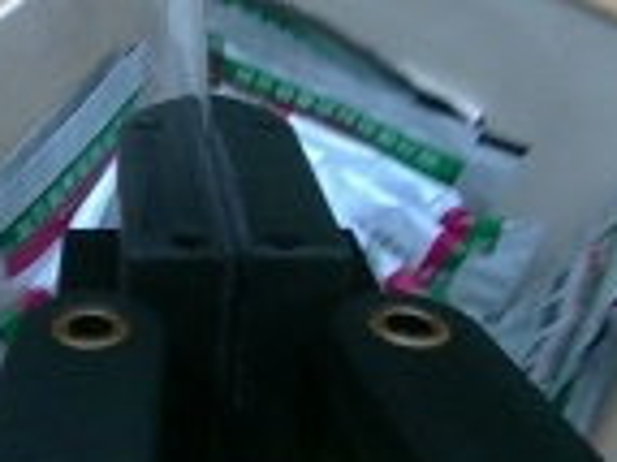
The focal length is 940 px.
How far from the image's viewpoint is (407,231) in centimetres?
21.1

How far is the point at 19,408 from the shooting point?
62 millimetres

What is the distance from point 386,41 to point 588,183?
0.053 m

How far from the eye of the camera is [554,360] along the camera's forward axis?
203 mm

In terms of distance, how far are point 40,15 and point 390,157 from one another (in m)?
0.086

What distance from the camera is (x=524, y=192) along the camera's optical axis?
22.3cm

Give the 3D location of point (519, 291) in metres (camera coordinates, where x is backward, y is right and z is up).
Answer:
(-0.227, 0.045, -0.013)

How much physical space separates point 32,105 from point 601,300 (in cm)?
12.0

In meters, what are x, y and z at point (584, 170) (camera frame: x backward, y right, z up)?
(-0.218, 0.057, 0.014)

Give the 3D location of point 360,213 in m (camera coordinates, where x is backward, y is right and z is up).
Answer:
(-0.211, 0.010, 0.004)

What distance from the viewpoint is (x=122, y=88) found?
0.673 ft

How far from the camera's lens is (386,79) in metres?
0.211

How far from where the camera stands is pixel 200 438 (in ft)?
0.275

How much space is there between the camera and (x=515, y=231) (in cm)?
21.9

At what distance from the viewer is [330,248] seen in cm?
8.3
